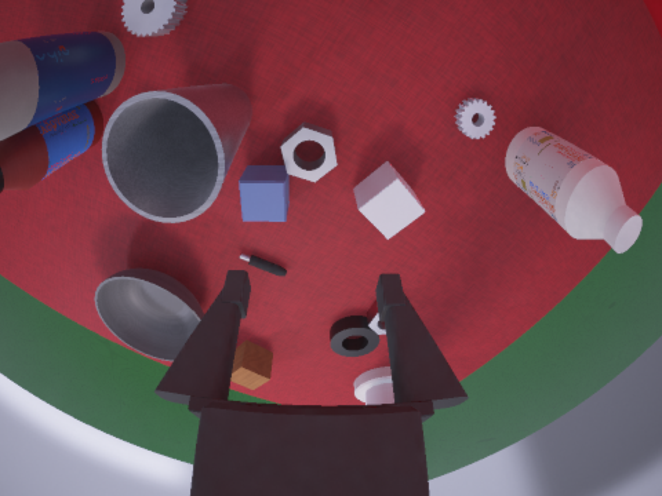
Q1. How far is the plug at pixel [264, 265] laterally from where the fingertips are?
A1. About 5.2 cm to the left.

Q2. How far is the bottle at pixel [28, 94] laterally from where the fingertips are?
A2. About 15.6 cm to the left.

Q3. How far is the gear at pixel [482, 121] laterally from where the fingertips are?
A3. About 13.5 cm to the right.

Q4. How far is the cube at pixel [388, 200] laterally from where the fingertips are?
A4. About 5.4 cm to the right.

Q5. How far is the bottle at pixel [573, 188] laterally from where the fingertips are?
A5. About 17.4 cm to the right.

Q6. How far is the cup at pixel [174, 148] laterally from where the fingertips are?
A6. About 9.4 cm to the left.

